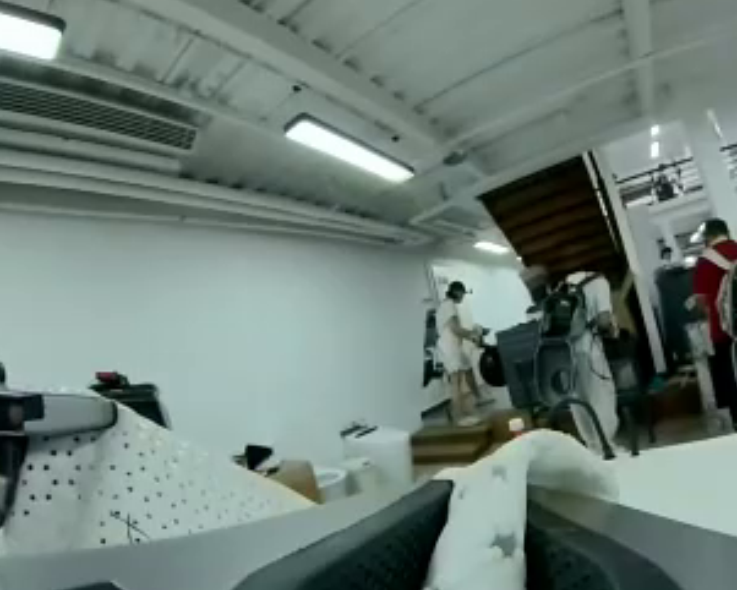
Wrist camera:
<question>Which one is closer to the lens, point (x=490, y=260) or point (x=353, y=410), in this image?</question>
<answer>point (x=353, y=410)</answer>
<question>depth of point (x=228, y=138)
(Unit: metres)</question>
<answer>around 2.59m</answer>
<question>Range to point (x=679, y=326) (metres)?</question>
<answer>around 2.46m</answer>
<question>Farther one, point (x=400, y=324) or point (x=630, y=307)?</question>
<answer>point (x=400, y=324)</answer>
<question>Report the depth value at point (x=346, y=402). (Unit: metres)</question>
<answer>around 3.55m</answer>
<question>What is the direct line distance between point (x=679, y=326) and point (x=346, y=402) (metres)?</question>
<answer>around 3.18m</answer>
